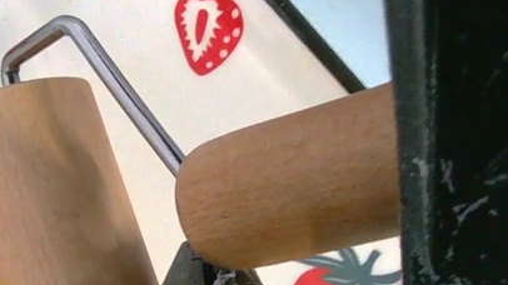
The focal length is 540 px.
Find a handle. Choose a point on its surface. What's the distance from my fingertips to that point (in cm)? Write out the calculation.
Where the fingertips would meet: pixel (218, 258), depth ≈ 14.9 cm
Handle: pixel (288, 194), depth ≈ 9.6 cm
Ahead = object depth - fingertip depth = 9.6 - 14.9 = -5.3 cm
Right of the fingertips ≈ 1.3 cm
Down from the fingertips ≈ -1.8 cm
Total distance = sqrt(ahead^2 + right^2 + down^2) = sqrt((-5.3)^2 + 1.3^2 + (-1.8)^2) = 5.7 cm
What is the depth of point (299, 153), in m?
0.096
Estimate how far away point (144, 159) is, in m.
0.203
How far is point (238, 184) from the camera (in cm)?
9.9
